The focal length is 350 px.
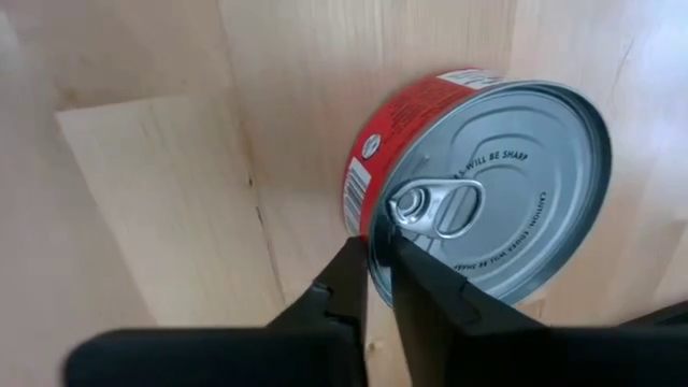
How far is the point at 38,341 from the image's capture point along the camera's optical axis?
0.115 meters

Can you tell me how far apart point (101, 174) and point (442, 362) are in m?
0.101

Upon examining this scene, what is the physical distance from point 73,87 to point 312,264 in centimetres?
9.1

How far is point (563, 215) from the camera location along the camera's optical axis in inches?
4.58

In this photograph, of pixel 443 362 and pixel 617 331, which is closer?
pixel 617 331

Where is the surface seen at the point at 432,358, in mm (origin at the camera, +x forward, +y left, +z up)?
(70, -18, -33)

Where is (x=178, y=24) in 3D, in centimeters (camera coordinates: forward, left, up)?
(8.8, 4.2, 4.3)

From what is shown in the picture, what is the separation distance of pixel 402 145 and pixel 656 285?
225mm

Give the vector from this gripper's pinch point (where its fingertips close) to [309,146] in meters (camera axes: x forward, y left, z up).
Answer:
(0.003, 0.021, 0.034)

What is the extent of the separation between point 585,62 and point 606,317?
16.8cm

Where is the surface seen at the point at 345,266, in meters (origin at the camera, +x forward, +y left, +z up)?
(0.082, -0.001, -0.017)

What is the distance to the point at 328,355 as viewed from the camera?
3.5 cm

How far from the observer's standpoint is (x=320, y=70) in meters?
0.103

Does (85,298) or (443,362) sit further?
(85,298)

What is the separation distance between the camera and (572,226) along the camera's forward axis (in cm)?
11.9

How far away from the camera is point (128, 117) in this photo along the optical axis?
9.5 cm

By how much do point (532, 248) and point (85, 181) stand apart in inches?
5.65

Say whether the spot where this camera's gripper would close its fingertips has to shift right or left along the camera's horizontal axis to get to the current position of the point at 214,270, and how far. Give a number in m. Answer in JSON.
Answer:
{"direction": "left", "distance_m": 0.055}

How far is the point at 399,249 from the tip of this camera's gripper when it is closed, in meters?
0.016

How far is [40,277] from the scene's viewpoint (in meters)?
0.107

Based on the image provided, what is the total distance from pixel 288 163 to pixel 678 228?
221 millimetres

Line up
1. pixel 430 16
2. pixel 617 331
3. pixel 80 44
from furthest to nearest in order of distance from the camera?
pixel 430 16, pixel 80 44, pixel 617 331

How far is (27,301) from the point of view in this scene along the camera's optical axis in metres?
0.109

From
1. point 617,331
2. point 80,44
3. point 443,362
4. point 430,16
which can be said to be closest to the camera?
point 617,331

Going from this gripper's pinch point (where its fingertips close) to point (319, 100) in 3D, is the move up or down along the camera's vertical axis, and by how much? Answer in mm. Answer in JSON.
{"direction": "up", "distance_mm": 47}

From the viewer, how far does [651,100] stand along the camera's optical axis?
14.4 cm
